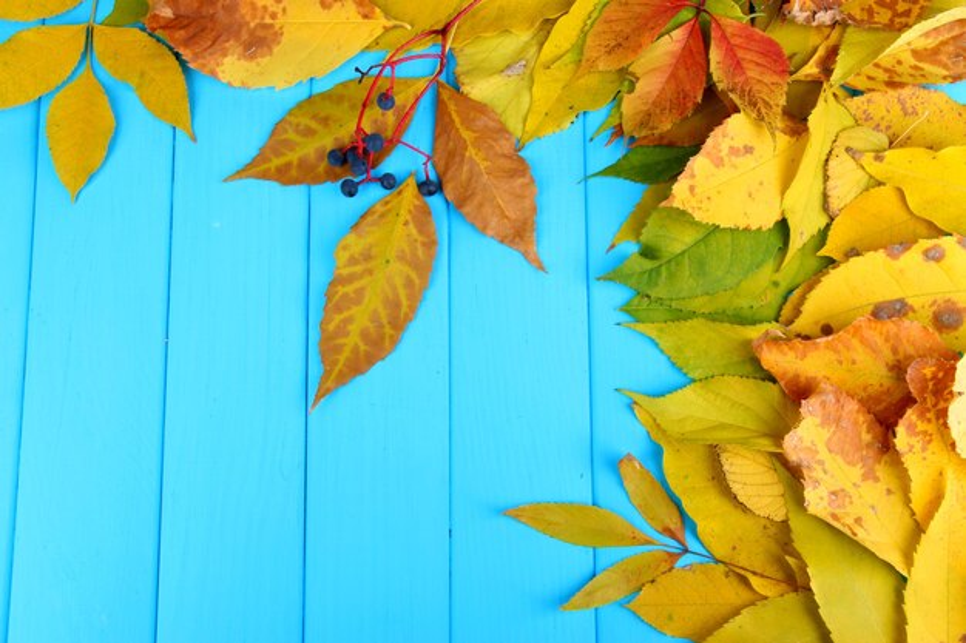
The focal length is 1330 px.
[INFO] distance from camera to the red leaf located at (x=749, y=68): 482 mm
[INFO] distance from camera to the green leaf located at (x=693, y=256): 498 mm
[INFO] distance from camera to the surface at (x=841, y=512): 467 mm
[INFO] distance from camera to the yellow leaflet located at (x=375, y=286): 504 mm
